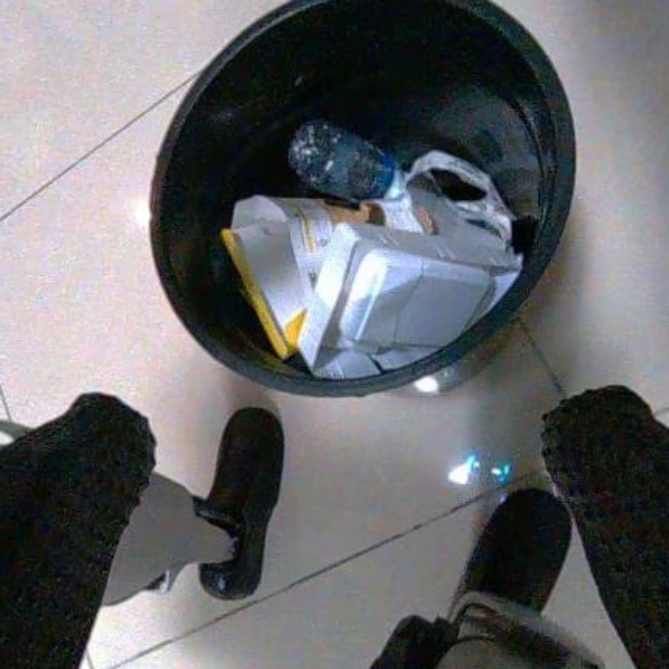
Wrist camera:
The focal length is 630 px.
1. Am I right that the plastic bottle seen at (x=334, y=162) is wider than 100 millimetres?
No
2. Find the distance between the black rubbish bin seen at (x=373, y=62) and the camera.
Around 421 millimetres
